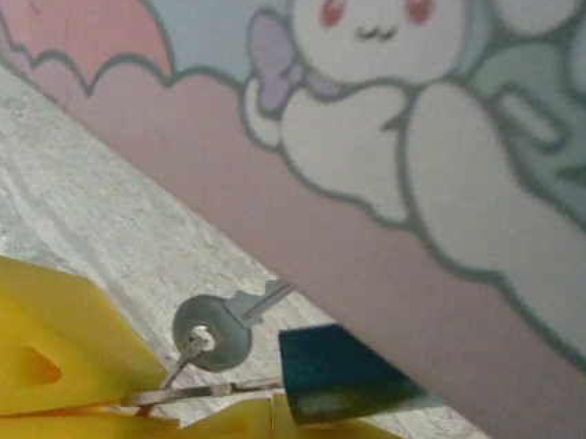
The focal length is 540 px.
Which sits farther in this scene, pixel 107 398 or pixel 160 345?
pixel 160 345

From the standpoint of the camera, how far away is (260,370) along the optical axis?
211mm

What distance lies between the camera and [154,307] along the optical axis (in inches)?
9.77

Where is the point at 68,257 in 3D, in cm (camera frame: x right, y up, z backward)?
(-12.3, -2.1, -29.1)

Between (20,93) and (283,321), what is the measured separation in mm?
182

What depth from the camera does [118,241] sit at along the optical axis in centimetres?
25.0

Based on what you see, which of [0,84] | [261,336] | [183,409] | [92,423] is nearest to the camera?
[92,423]

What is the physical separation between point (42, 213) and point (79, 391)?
0.821 feet

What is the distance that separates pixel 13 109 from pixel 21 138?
16mm

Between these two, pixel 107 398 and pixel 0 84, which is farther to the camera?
pixel 0 84

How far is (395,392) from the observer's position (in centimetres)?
6.6

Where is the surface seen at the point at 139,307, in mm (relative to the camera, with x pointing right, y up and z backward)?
(-74, -43, -258)

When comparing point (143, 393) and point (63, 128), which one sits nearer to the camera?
point (143, 393)

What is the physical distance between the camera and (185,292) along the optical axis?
0.227 meters

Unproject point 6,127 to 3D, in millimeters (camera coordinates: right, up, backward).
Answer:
(-158, 51, -289)

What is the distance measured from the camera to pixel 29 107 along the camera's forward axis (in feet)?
0.866

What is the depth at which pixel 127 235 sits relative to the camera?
24.4 cm

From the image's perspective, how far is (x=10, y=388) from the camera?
0.071 metres

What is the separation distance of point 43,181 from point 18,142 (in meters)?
0.027

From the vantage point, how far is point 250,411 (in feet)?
0.276

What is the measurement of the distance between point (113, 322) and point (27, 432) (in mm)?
25

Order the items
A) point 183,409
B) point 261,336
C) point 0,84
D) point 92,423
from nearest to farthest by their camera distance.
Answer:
point 92,423 < point 261,336 < point 183,409 < point 0,84
